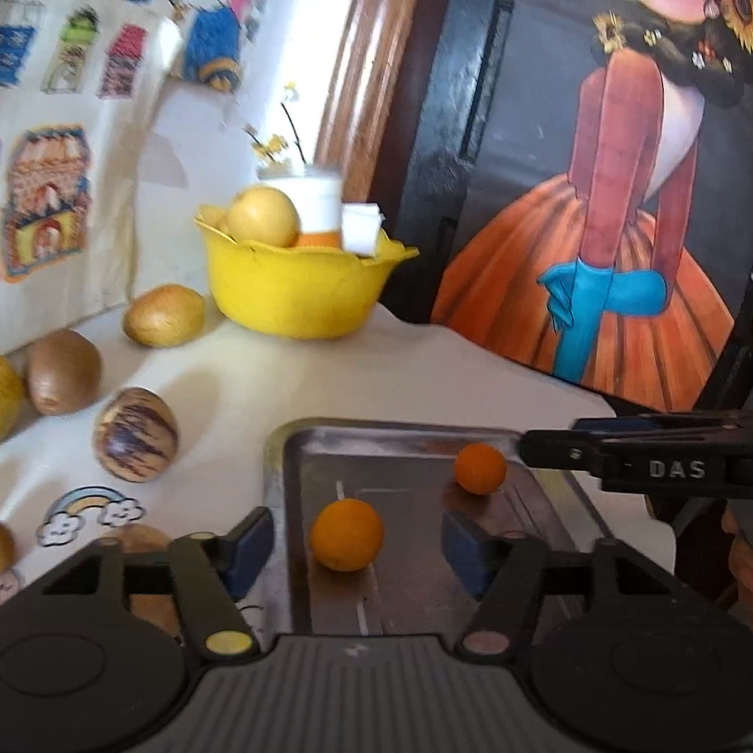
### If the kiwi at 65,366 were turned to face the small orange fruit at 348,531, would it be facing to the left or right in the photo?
right

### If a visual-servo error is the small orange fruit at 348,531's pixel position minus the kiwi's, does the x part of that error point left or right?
right

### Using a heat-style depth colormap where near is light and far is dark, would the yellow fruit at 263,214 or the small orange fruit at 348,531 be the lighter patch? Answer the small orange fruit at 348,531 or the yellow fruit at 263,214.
the small orange fruit

